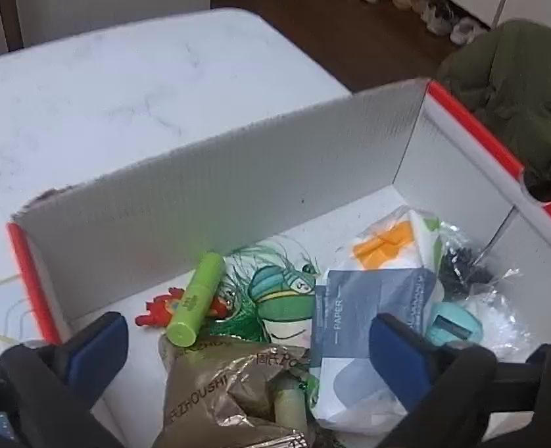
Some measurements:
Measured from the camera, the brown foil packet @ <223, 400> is 226 millimetres away.
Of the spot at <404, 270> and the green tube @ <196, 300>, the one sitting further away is the green tube @ <196, 300>.
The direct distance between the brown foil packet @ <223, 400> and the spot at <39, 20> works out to 1183 millimetres.
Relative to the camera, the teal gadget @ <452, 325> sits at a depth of 264 millimetres.
